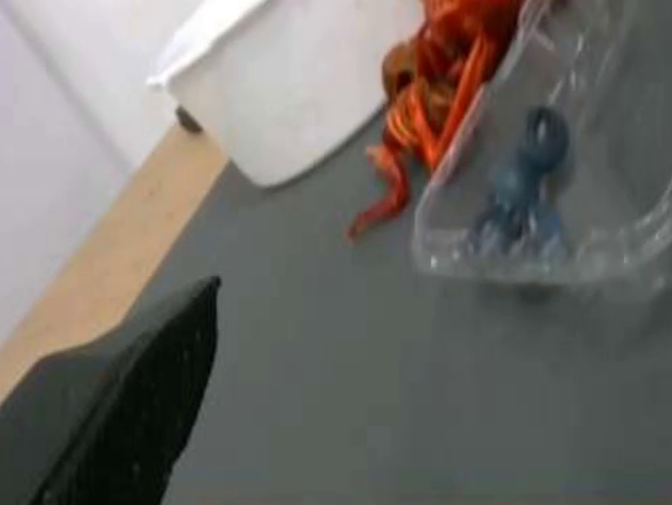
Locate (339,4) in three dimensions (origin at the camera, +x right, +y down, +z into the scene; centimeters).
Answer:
(0.3, -10.9, 38.7)

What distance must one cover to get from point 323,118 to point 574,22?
0.552ft

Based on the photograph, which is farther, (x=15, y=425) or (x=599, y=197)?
(x=599, y=197)

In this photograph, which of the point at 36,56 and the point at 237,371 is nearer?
the point at 237,371

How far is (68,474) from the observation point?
8.2 centimetres

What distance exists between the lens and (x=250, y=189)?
511 millimetres

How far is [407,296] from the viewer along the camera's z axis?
27.5cm

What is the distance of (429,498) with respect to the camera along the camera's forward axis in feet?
0.65

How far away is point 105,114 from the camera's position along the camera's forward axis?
52.25 inches

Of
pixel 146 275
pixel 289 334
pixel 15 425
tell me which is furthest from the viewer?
pixel 146 275

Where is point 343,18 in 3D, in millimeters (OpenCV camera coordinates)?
(6, -104, 391)

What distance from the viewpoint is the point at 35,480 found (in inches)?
3.13

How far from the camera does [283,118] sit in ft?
1.38

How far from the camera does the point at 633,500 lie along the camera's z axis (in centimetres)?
15.0

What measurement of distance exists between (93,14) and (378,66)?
93.1 centimetres

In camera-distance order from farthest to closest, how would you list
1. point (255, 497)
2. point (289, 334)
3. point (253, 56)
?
point (253, 56) → point (289, 334) → point (255, 497)

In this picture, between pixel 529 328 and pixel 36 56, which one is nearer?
pixel 529 328

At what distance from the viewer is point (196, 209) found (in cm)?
57.8

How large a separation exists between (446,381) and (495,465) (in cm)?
4.2

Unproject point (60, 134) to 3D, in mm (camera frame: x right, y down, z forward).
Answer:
(-494, -161, 1270)

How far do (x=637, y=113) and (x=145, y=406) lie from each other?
21.2cm

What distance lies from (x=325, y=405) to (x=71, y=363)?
17.7 centimetres

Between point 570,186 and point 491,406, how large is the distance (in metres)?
0.08
